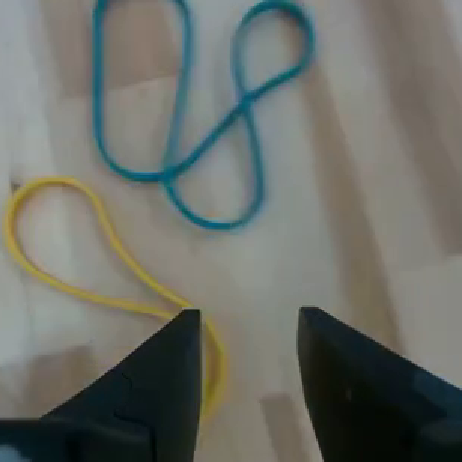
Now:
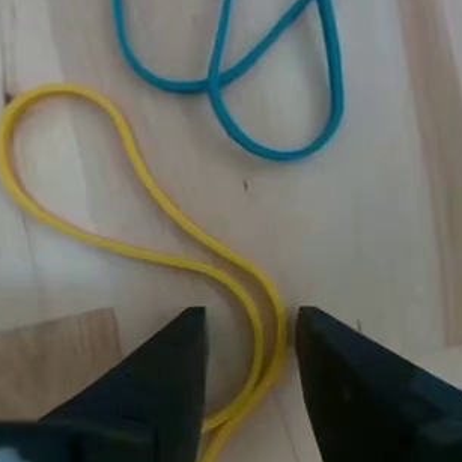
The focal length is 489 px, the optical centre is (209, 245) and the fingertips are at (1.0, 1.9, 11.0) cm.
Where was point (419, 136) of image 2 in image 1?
[321, 211]
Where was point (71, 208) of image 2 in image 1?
[60, 270]
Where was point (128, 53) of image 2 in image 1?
[105, 153]
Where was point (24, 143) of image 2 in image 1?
[26, 220]
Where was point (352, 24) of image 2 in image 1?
[271, 132]
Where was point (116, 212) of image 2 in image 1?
[94, 273]
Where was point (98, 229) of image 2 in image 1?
[80, 285]
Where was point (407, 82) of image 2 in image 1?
[310, 172]
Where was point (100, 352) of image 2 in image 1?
[79, 380]
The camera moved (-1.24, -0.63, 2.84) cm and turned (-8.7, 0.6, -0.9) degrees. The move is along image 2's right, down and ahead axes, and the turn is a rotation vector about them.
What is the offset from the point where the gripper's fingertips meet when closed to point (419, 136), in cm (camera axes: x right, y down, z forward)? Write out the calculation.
In image 1: (321, 211)
Lens distortion: small
With the camera's turn undone = (321, 211) rotated by (8.7, -0.6, 0.9) degrees = (319, 137)
Shift in x = 319 − 419 = -100 px
Pixels from centre = 319 − 209 = 110 px
Depth = (focal length × move right − pixels from centre × move ahead) ÷ shift = (489 × (-1.24) − 110 × 2.84) ÷ (-100) = (-606.36 − 312.4) ÷ (-100) = -918.76 ÷ (-100) = 9.2 cm
Right of the camera = (x − centre x) × depth ÷ focal length = (419 − 209) × 9.2 ÷ 489 = 4.0 cm
Down from the camera = (y − centre y) × depth ÷ focal length = (136 − 245) × 9.2 ÷ 489 = -2.1 cm
Offset = (right, down, depth) − fingertips = (4.0, -2.1, 9.2) − (1.0, 1.9, 11.0) = (3.0, -4.0, -1.8) cm
Would the fingertips close on that exact spot? no
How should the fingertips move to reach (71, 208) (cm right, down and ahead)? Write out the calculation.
In image 1: (60, 270)
Lens distortion: small
With the camera's turn undone = (60, 270) rotated by (8.7, -0.6, 0.9) degrees = (54, 193)
Shift in x = 54 − 71 = -17 px
Pixels from centre = 54 − 209 = -155 px
Depth = (focal length × move right − pixels from centre × move ahead) ÷ shift = (489 × (-1.24) − (-155) × 2.84) ÷ (-17) = (-606.36 − (-440.2)) ÷ (-17) = -166.16 ÷ (-17) = 9.8 cm
Right of the camera = (x − centre x) × depth ÷ focal length = (71 − 209) × 9.8 ÷ 489 = -2.8 cm
Down from the camera = (y − centre y) × depth ÷ focal length = (208 − 245) × 9.8 ÷ 489 = -0.7 cm
Offset = (right, down, depth) − fingertips = (-2.8, -0.7, 9.8) − (1.0, 1.9, 11.0) = (-3.8, -2.6, -1.2) cm
Would the fingertips close on that exact spot? no
